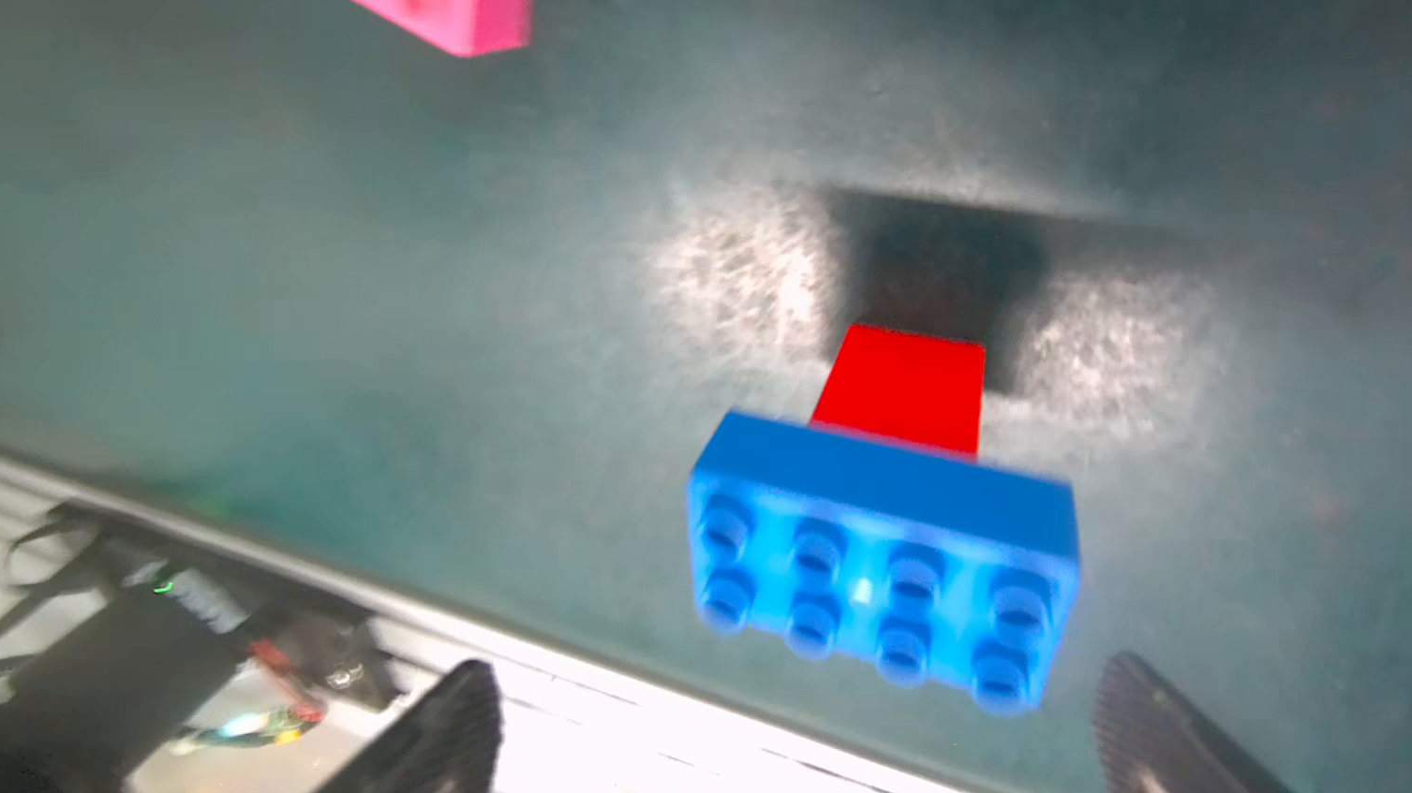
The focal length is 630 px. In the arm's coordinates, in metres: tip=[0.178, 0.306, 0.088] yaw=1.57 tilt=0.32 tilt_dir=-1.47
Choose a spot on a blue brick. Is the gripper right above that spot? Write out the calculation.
Blue brick: at (897, 556)
Spot straight below the gripper: (816, 596)
Gap right in the picture ≈ 0.013 m
Gap up in the picture ≈ 0.011 m
Picture right, in the arm's axes = (cos(yaw), sin(yaw)) = (cos(1.57), sin(1.57)) = (0.001, 1.000)
Picture up, in the arm's axes = (-sin(yaw), cos(yaw)) = (-1.000, 0.001)
Move = gap right × picture right + gap up × picture up = 0.013 × (0.001, 1.000) + 0.011 × (-1.000, 0.001) = (-0.011, 0.013) m
Goal = tip + move = (0.178, 0.306) + (-0.011, 0.013) = (0.167, 0.319) m
Length of the move = √((-0.011)² + 0.013²) = 0.017 m
Lined up (within 0.02 m)? 0.017 < 0.02, so yes
